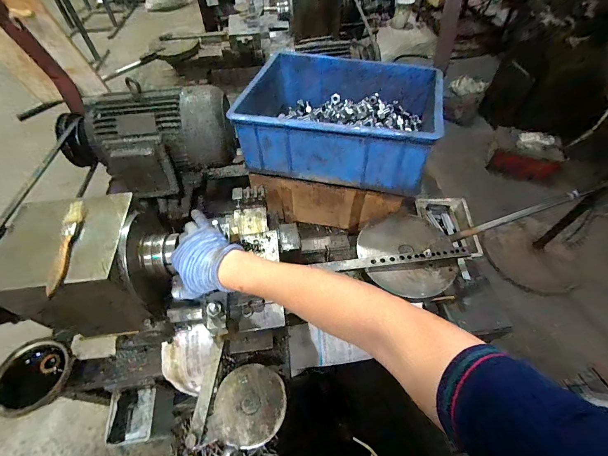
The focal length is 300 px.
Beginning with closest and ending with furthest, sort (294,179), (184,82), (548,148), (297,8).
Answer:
1. (294,179)
2. (297,8)
3. (184,82)
4. (548,148)

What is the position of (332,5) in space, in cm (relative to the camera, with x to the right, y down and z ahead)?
(10.3, -79.8, 107.6)

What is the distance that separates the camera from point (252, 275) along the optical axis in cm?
36.7

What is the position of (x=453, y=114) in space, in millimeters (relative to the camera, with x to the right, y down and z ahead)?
(1118, -852, 2243)

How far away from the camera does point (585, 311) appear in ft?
4.289

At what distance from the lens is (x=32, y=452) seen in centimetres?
110.6

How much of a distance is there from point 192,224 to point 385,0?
3.849 ft

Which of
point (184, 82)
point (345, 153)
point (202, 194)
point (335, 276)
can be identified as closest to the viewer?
point (335, 276)

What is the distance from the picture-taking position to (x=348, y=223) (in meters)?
0.760

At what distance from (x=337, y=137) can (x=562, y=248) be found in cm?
150.4

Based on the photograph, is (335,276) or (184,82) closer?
(335,276)

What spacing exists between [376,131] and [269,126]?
0.200 m

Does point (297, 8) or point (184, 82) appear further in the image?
point (184, 82)

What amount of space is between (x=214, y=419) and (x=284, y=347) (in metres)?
0.135

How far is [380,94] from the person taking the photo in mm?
740

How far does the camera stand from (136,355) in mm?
630

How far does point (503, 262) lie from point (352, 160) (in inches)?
57.81

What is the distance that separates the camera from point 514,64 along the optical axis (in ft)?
6.217

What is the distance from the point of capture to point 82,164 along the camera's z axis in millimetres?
720

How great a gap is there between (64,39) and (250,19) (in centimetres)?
64.2

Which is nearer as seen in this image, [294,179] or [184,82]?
[294,179]

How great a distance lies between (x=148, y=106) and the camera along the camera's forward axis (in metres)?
0.649

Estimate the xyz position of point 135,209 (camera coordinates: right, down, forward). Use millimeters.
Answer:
(-268, -30, 477)
